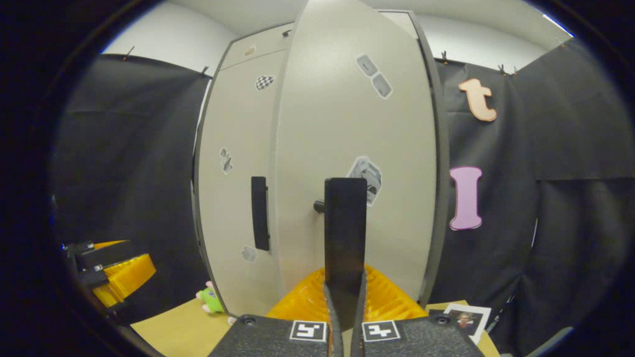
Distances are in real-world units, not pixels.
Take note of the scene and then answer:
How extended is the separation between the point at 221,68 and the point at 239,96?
0.580ft

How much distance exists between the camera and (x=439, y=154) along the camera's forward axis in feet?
0.85

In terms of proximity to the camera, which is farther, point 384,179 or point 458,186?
point 458,186

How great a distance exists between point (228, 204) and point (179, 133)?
878 mm

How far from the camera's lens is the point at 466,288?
0.64 metres

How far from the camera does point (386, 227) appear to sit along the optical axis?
27.5 cm

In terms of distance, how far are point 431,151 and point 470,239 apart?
0.75 m

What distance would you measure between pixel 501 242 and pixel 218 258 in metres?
1.14

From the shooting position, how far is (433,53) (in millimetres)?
754

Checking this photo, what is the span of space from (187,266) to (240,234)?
0.95 metres

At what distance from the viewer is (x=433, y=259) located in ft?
0.85

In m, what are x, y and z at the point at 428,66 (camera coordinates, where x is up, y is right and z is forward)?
(0.236, 0.188, 0.262)

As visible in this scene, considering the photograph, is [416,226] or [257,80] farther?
[257,80]

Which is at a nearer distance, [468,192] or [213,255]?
[213,255]

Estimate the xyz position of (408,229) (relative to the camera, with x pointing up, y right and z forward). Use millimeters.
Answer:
(-87, 137, 270)

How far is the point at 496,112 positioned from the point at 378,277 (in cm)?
105.9

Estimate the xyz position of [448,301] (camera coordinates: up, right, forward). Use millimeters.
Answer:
(-722, 656, 670)

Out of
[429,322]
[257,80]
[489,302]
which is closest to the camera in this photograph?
[429,322]

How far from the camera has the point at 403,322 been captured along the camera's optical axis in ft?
0.18

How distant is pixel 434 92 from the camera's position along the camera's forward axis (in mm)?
262

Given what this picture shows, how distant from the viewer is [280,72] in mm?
367

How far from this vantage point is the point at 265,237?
33.0 centimetres

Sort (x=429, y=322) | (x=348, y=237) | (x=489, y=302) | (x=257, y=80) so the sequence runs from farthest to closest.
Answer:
(x=489, y=302)
(x=257, y=80)
(x=348, y=237)
(x=429, y=322)
